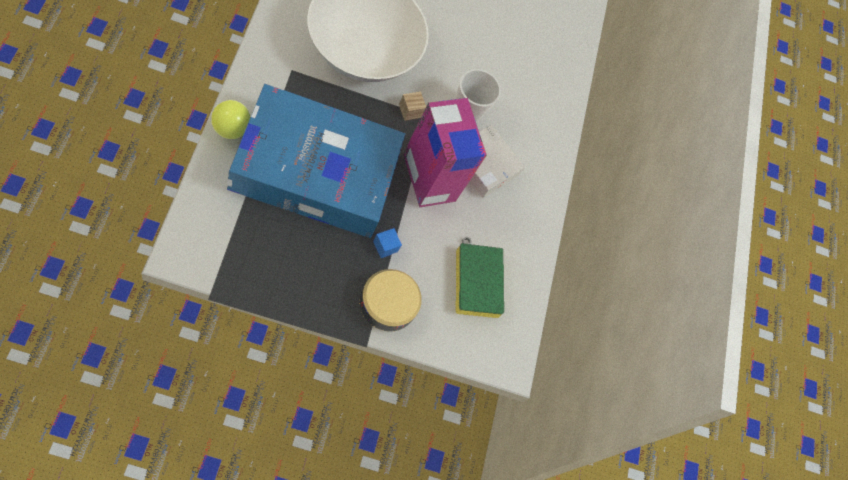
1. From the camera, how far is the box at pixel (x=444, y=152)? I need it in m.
Roughly 1.2 meters
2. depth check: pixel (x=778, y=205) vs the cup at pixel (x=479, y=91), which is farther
Pixel (x=778, y=205)
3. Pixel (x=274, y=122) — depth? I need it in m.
Roughly 1.2 meters
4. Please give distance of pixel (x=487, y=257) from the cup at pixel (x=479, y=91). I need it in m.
Roughly 0.3 meters
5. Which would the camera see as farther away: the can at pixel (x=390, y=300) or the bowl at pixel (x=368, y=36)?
The bowl
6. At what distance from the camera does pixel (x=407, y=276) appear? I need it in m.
Roughly 1.2 meters
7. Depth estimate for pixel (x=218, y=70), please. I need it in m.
Roughly 2.2 meters
